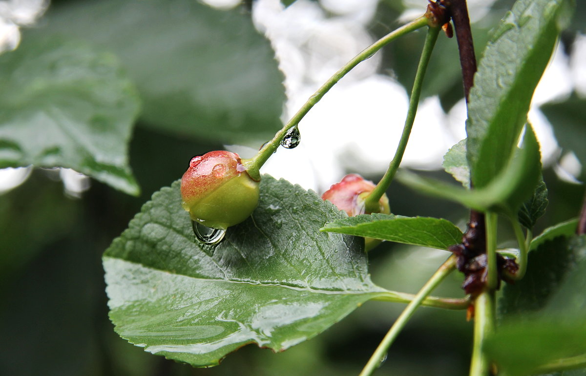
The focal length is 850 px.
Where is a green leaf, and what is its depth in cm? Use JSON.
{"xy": [234, 276], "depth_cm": 12.9}
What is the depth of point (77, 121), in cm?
15.9
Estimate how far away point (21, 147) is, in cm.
15.2
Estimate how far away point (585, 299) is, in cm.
10.6
